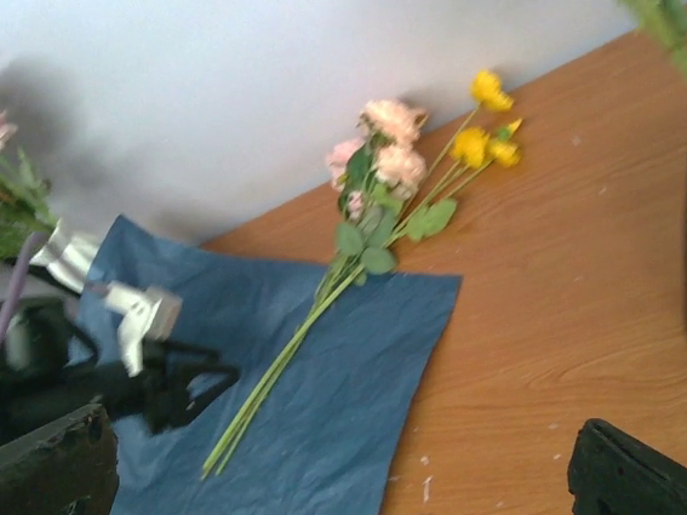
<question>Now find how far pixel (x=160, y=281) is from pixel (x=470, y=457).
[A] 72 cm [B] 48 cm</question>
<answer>B</answer>
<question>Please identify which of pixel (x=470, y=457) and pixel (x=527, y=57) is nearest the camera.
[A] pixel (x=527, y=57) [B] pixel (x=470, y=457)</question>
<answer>B</answer>
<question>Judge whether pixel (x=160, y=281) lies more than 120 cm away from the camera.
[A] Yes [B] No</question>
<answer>B</answer>
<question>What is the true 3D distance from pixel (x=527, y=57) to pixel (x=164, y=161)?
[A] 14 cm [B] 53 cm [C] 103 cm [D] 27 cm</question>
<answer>B</answer>
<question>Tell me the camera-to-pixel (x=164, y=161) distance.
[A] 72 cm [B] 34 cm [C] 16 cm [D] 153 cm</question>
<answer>A</answer>
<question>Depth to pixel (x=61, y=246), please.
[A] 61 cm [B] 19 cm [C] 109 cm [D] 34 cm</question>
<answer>A</answer>
